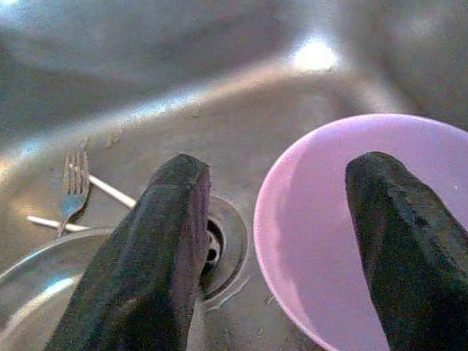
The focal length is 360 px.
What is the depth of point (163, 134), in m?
0.332
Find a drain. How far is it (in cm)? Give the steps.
Position in the image: (226, 229)
Opposite edges: (220, 291), (230, 205)
Size in the image = sqrt((230 - 220)**2 + (291 - 205)**2) = 87 px
Real size ~ 6.3 cm
Distance from the camera = focal length * real size / size in the image = 360 * 6.3 / 87 = 26.1 cm
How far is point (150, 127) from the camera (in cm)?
33.4
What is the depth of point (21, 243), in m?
0.284
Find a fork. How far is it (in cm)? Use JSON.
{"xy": [76, 171], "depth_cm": 31.8}
